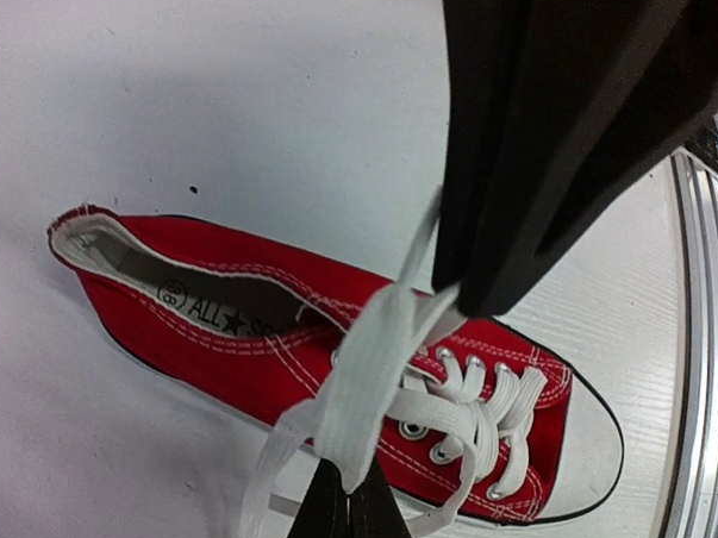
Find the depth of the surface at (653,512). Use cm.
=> About 18.1cm from the camera.
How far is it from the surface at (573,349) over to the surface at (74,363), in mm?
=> 258mm or so.
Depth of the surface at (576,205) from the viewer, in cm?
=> I'd estimate 6.6cm.
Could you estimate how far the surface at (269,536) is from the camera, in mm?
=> Somewhere near 147mm.
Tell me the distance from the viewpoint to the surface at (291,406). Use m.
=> The surface at (291,406) sits about 0.122m away.
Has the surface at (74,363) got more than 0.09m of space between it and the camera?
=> Yes.
